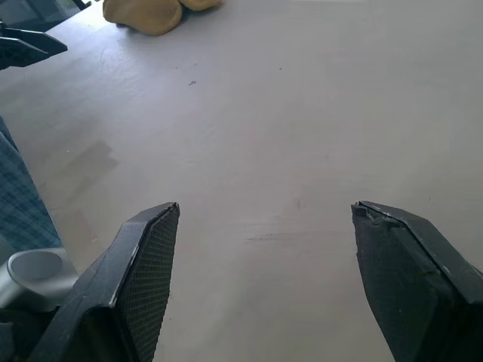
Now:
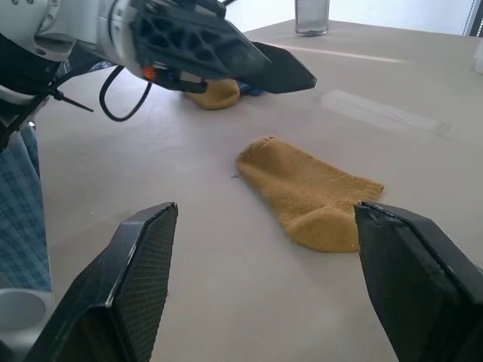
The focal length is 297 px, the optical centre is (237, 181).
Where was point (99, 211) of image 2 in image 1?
[74, 148]
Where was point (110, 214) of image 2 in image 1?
[84, 148]
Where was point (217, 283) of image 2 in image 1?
[188, 168]
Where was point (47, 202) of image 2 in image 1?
[24, 156]
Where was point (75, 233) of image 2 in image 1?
[56, 171]
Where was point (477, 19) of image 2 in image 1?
out of view
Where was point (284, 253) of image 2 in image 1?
[244, 130]
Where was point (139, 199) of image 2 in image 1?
[107, 128]
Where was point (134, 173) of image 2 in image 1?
[98, 110]
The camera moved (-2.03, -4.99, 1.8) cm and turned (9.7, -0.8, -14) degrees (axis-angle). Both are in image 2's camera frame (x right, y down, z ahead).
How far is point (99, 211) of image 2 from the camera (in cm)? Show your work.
Match in image 1: (74, 148)
Lens distortion: small
Without the rotation = (74, 148) rotated by (-9.7, 0.8, 14) degrees = (88, 161)
Disparity in y = 161 - 211 = -50 px
Pixels from centre = 161 - 181 = -20 px
Depth = (focal length × move down - pixels from centre × move ahead) / disparity = (297 × (-4.99) - (-20) × 1.8) / (-50) = (-1482.03 - (-36)) / (-50) = -1446.03 / (-50) = 28.9 cm
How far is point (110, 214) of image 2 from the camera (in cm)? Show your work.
Match in image 1: (84, 148)
Lens distortion: small
Without the rotation = (84, 148) rotated by (-9.7, 0.8, 14) degrees = (98, 163)
Disparity in y = 163 - 214 = -51 px
Pixels from centre = 163 - 181 = -18 px
Depth = (focal length × move down - pixels from centre × move ahead) / disparity = (297 × (-4.99) - (-18) × 1.8) / (-51) = (-1482.03 - (-32.4)) / (-51) = -1449.63 / (-51) = 28.4 cm
